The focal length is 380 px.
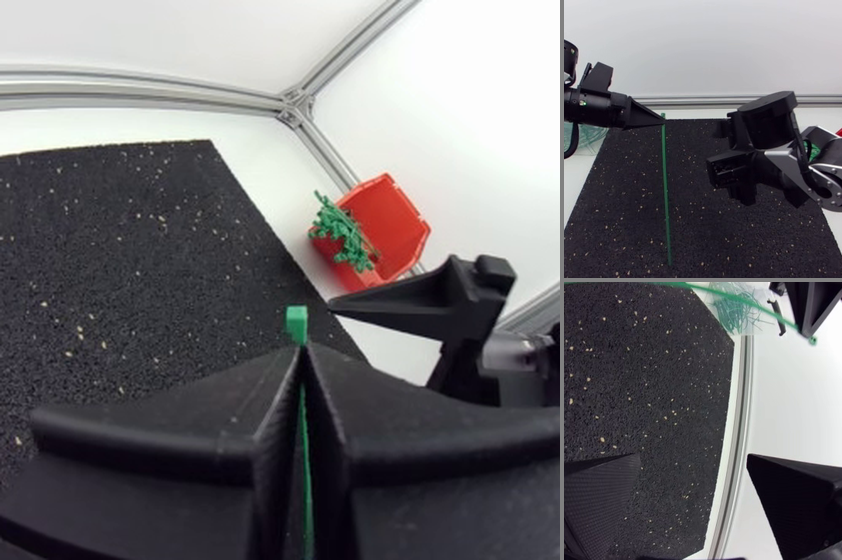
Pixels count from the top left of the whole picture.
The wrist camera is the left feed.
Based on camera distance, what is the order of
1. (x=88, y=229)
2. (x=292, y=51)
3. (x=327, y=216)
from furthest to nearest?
1. (x=292, y=51)
2. (x=327, y=216)
3. (x=88, y=229)

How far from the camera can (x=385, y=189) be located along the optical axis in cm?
68.9

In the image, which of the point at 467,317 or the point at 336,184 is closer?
the point at 467,317

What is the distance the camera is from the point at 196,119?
1.905 feet

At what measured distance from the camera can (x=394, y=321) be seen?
0.210m

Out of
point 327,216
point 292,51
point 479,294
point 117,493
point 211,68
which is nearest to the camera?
point 117,493

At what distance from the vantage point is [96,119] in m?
0.414

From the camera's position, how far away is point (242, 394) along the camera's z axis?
0.210ft

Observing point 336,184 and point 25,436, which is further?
point 336,184

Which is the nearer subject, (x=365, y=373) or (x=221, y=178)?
(x=365, y=373)

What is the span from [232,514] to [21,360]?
0.864 ft

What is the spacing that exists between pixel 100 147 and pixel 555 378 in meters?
0.479

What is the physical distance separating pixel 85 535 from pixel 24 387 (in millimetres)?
251

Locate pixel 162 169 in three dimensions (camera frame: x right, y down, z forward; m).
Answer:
(-0.144, -0.132, 0.436)

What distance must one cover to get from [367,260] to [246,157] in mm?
282

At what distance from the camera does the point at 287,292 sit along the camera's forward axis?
47.8cm

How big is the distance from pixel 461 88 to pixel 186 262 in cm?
66.3

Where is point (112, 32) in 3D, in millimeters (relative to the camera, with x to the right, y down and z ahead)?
(-218, -304, 374)

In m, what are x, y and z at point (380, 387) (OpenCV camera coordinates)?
(0.018, 0.019, 0.065)

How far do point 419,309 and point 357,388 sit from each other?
0.154 m

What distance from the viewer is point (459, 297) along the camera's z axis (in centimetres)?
19.7

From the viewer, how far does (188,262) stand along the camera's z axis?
0.390 m

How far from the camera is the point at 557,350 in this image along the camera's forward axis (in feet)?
0.705
